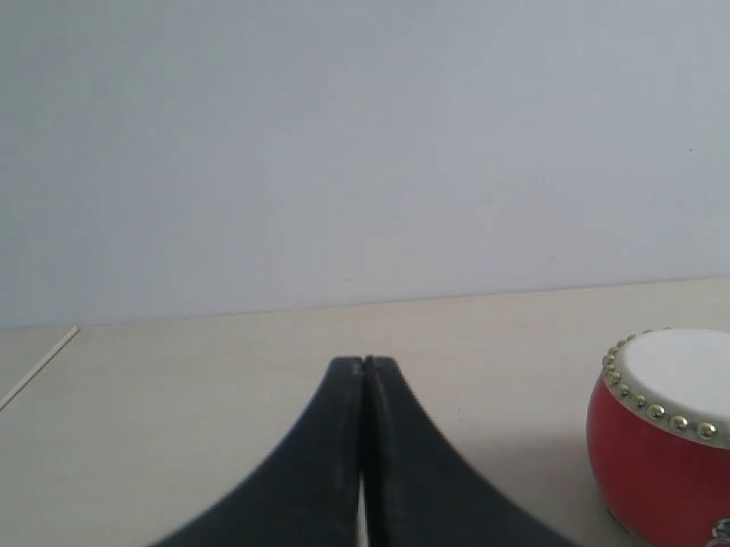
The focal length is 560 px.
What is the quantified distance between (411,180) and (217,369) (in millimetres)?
301

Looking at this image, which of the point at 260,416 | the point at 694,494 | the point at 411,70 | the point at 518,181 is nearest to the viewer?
the point at 694,494

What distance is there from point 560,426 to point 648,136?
1.189 ft

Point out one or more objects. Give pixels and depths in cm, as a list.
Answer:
- drum [667, 433]: 30.9 cm

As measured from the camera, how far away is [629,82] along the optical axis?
617mm

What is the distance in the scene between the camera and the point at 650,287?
2.288 feet

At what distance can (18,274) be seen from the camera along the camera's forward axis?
0.684 metres

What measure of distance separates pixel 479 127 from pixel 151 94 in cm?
36.0

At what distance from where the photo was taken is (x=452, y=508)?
0.066m

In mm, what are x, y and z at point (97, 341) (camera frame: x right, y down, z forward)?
(-320, 112, 683)

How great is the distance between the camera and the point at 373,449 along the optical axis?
9.0cm

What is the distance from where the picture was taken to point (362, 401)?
0.313 feet

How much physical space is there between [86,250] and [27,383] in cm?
16.1

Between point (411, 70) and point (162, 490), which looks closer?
point (162, 490)

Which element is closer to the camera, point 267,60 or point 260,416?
point 260,416

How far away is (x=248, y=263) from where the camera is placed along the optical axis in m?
0.688

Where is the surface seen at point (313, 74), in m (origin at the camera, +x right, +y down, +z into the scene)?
(-0.053, -0.186, 0.603)

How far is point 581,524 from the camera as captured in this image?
1.219 ft
